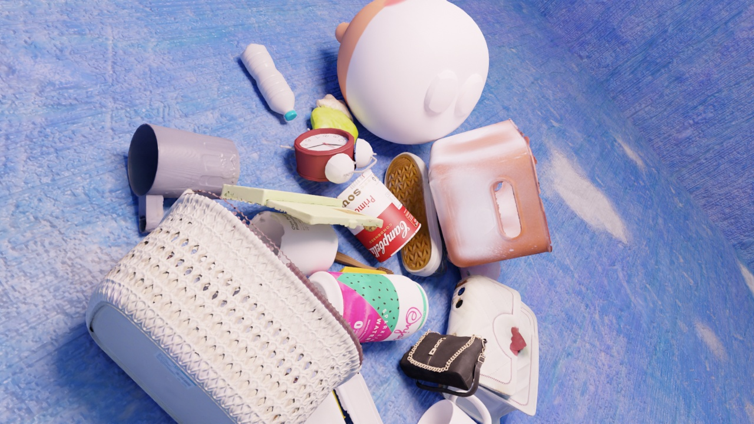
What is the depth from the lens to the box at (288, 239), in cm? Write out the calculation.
Edge pixels: (250, 221), (338, 242)
Real size across the view ≈ 10.9 cm
Apparent size = √((338 - 250)² + (242 - 221)²) = 90 px
Focal length ≈ 540 px
Depth = focal length × real size / apparent size = 540 × 10.9 / 90 = 65.4 cm
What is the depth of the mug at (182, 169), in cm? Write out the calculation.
Edge pixels: (127, 178), (238, 178)
Real size across the view ≈ 13.2 cm
Apparent size = 238 - 127 = 111 px
Depth = focal length × real size / apparent size = 540 × 13.2 / 111 = 64.2 cm
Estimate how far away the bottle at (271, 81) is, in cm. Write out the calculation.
Edge pixels: (248, 44), (292, 119)
Real size across the view ≈ 13.9 cm
Apparent size = √((292 - 248)² + (119 - 44)²) = 87 px
Depth = focal length × real size / apparent size = 540 × 13.9 / 87 = 86.3 cm
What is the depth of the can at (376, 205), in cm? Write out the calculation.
Edge pixels: (348, 186), (403, 246)
Real size across the view ≈ 12.3 cm
Apparent size = √((403 - 348)² + (246 - 186)²) = 81 px
Depth = focal length × real size / apparent size = 540 × 12.3 / 81 = 82.0 cm
